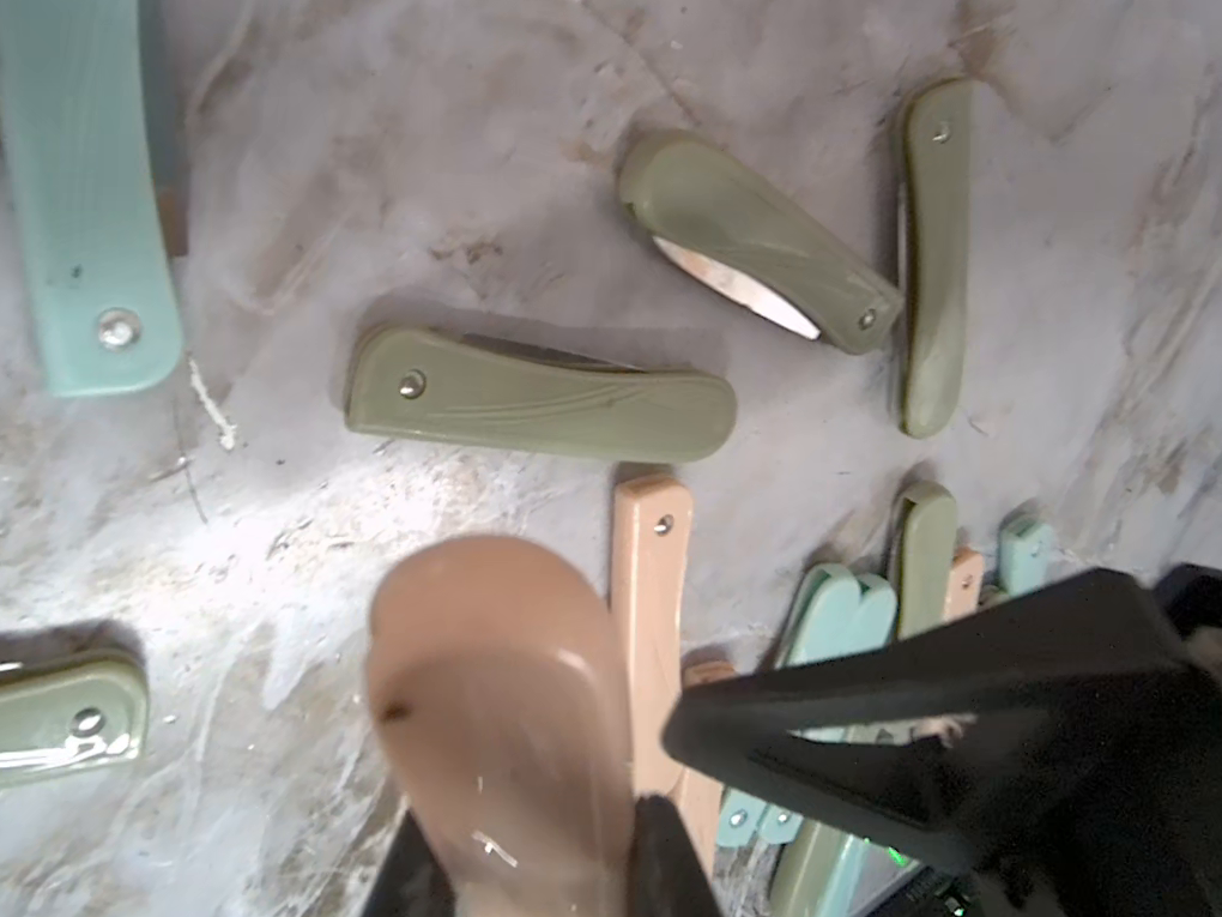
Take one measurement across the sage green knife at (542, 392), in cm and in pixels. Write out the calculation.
Real span ~ 2.1 cm
Edge pixels: (535, 450), (547, 353)
Span in pixels = sqrt((547 - 535)**2 + (450 - 353)**2) = 98 px
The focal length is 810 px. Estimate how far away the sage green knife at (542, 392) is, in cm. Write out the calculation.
Distance = focal length * real span / span in pixels = 810 * 2.1 / 98 = 17.4 cm
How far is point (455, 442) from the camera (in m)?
0.170
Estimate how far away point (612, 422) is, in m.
0.187
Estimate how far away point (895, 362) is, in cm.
24.8
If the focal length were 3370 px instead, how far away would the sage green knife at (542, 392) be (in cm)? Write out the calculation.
Distance = focal length * real span / span in pixels = 3370 * 2.1 / 98 = 72.2 cm
